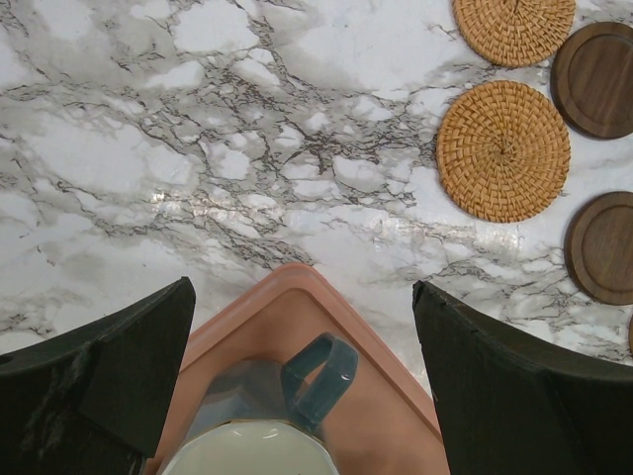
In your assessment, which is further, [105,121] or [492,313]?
[492,313]

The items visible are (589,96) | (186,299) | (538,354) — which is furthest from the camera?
(589,96)

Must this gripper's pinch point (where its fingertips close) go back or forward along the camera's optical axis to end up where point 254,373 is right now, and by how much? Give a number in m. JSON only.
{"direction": "forward", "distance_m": 0.064}

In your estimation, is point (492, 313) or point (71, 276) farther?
point (492, 313)

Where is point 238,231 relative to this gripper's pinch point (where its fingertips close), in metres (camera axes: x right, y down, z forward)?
(-0.051, -0.027, 0.130)

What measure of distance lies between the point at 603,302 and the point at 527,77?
0.187 m

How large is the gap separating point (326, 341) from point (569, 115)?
0.257 meters

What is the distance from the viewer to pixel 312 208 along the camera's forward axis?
28.4 centimetres

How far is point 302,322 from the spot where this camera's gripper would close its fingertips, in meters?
0.125

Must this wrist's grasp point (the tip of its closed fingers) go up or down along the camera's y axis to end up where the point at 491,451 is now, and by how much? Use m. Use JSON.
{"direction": "down", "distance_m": 0.028}

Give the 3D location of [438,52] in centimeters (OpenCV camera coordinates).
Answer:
(9.0, -14.3, 29.0)

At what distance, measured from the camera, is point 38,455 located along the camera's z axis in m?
0.070

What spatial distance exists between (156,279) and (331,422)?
16.1 centimetres

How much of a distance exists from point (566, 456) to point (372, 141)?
0.250 metres

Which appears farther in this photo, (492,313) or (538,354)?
(492,313)

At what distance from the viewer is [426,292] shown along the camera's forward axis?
0.136 metres

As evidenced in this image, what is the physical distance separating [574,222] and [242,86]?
275mm

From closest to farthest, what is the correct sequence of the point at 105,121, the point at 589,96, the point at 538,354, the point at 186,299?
the point at 538,354, the point at 186,299, the point at 105,121, the point at 589,96

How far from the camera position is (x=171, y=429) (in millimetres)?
265

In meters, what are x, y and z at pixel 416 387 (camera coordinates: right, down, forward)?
(0.071, 0.106, 0.281)

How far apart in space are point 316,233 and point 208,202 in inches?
3.17

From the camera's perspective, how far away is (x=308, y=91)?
28.2cm

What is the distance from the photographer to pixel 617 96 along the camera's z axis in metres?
0.299

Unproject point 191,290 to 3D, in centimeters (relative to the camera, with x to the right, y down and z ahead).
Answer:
(-5.0, 1.9, 15.0)

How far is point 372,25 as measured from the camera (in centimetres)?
28.5

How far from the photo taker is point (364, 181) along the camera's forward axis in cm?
28.7

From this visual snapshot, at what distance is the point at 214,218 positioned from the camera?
0.278 meters
